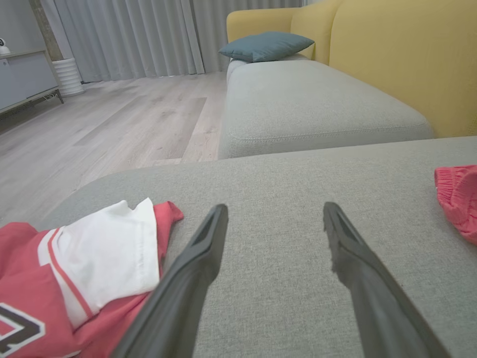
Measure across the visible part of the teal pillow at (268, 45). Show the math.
Physical span: about 65.0 cm
Edge pixels: (219, 52), (313, 40)
Span in pixels = sqrt((313 - 219)^2 + (52 - 40)^2) = 95 px
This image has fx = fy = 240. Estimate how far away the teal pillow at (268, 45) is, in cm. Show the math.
Depth = focal length * physical span / span in pixels = 240 * 65.0 / 95 = 164.2 cm
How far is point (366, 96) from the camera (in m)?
0.73
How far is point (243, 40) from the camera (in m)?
1.61
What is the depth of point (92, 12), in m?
2.85
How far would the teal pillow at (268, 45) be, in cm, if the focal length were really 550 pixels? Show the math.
Depth = focal length * physical span / span in pixels = 550 * 65.0 / 95 = 376.3 cm
